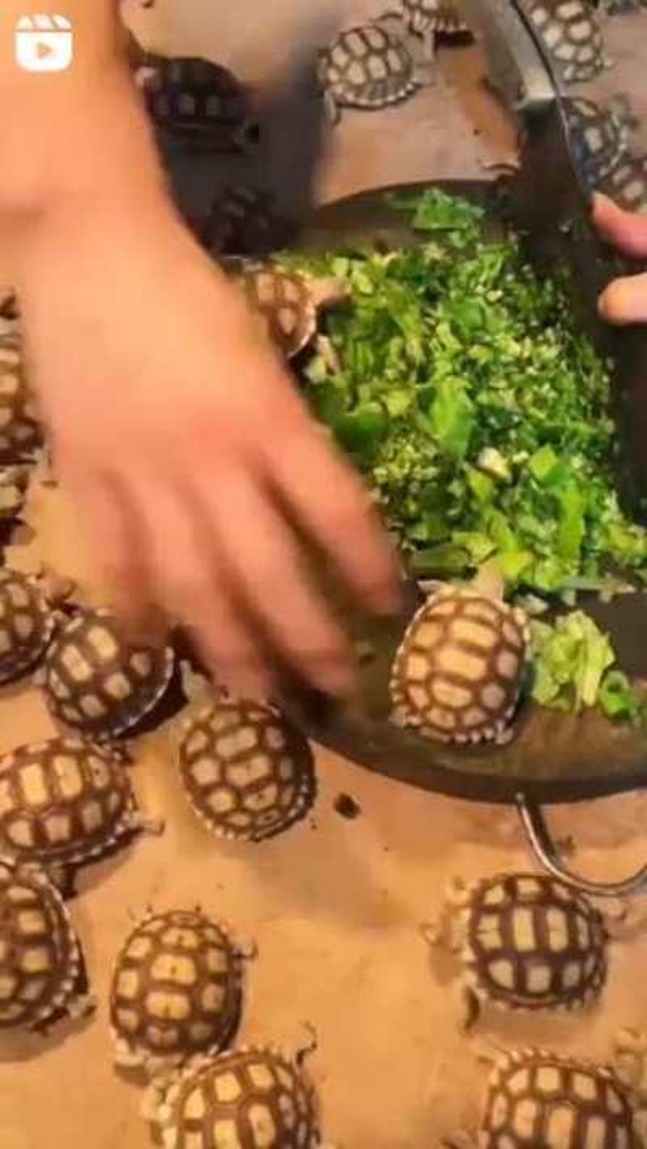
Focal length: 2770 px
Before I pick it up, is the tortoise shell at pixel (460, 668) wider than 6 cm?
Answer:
No.
